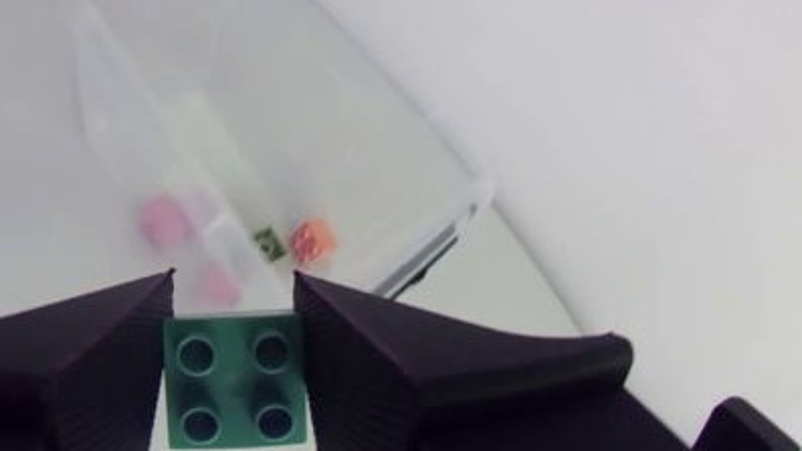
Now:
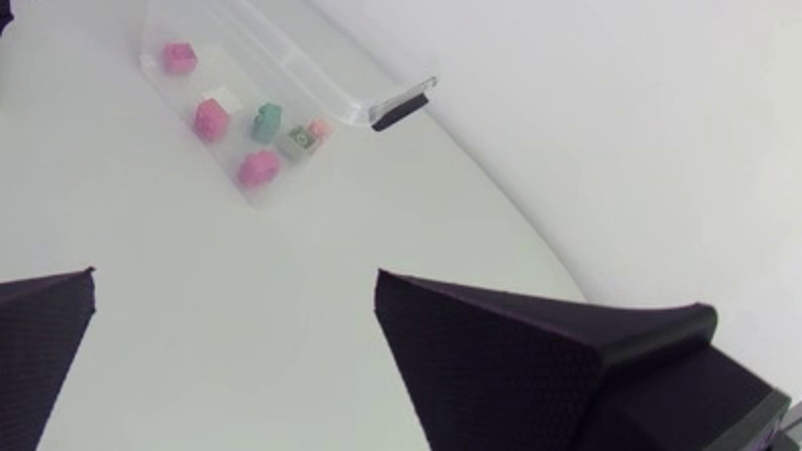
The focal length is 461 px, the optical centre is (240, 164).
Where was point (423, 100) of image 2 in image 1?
[452, 237]
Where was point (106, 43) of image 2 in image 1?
[50, 96]
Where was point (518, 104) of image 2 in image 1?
[582, 181]
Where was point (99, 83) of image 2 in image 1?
[31, 159]
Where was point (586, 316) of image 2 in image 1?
on the gripper
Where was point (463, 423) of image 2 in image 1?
on the gripper
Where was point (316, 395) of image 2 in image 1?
out of view
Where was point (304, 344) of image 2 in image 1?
out of view
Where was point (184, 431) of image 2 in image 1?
out of view
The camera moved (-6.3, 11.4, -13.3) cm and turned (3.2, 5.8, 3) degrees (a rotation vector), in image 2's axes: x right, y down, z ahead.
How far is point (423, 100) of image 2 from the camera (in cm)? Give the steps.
In image 1: (452, 237)
Lens distortion: too large to triangulate
Depth ≈ 39.4 cm
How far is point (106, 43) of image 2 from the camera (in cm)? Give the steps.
In image 1: (50, 96)
Lens distortion: too large to triangulate
Depth ≈ 52.5 cm
